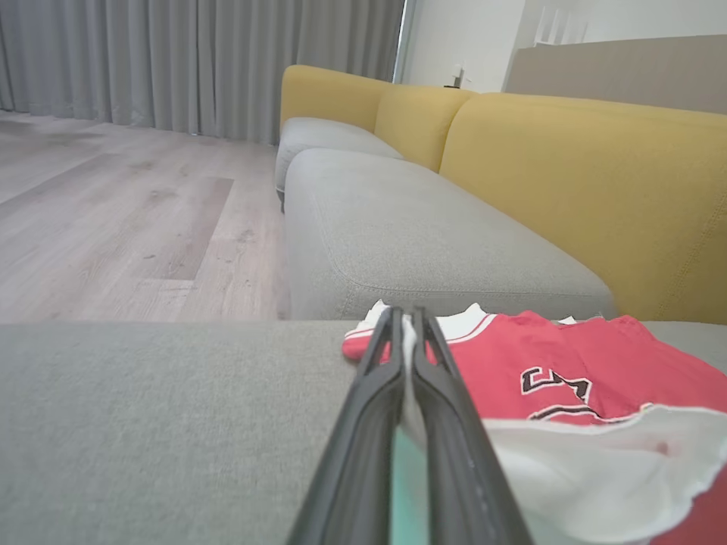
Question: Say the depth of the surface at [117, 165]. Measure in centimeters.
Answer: 202.0 cm

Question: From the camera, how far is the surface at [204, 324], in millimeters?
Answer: 334 mm

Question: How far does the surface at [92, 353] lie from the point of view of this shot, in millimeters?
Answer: 276 mm

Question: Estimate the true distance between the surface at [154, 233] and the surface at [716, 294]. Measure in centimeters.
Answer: 156.3 cm

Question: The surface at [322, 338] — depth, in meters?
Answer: 0.323 m

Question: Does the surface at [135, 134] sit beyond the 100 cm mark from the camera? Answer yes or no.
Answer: yes

